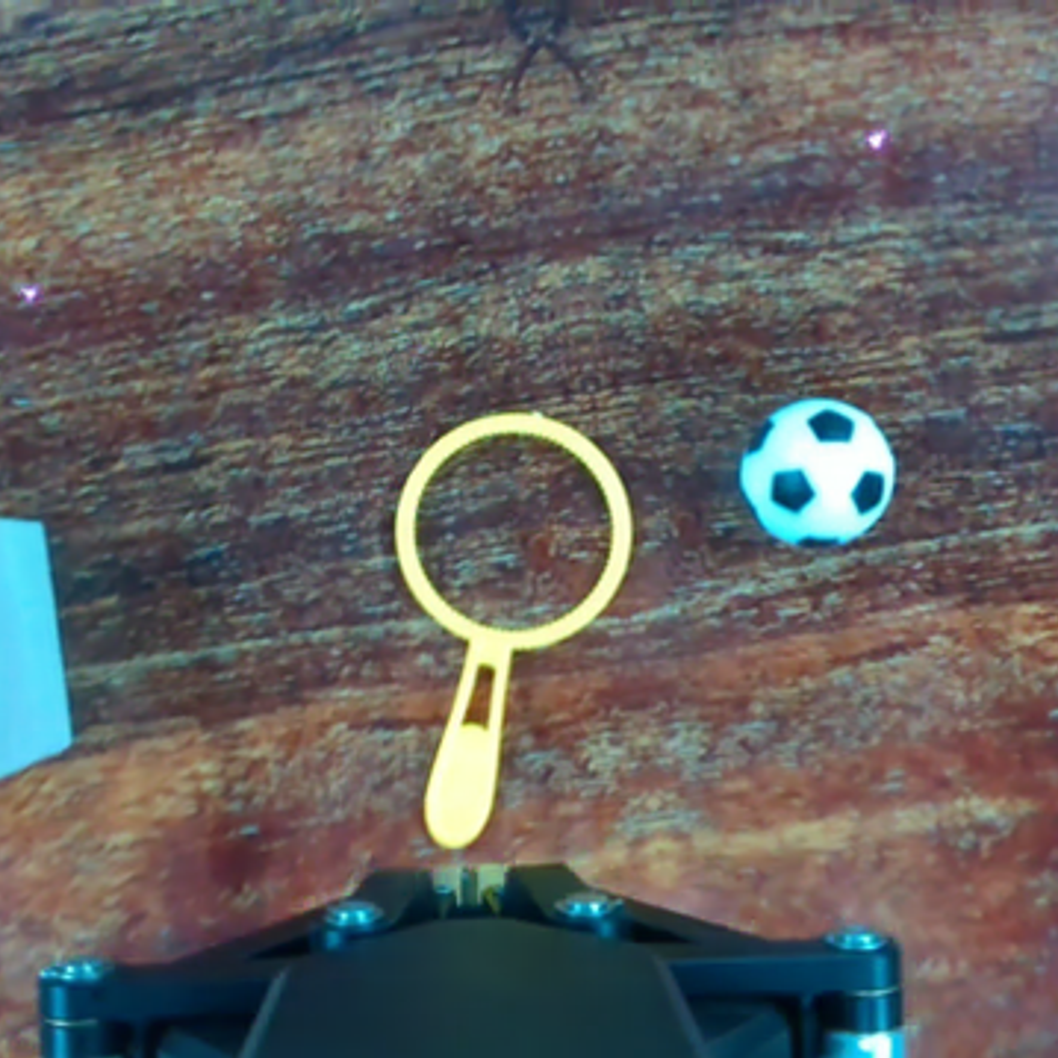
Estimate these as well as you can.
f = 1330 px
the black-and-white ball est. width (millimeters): 34
